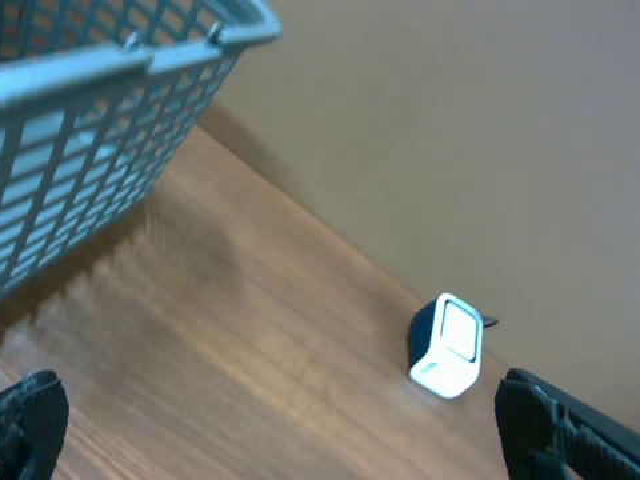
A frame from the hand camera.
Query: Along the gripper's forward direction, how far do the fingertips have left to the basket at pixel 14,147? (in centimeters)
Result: 13.2 centimeters
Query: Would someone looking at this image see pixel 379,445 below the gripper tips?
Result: Yes
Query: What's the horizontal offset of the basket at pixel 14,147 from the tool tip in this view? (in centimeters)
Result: Left by 12.8 centimeters
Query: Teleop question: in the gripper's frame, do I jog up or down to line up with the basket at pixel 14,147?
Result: Up
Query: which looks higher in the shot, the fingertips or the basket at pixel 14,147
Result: The basket at pixel 14,147
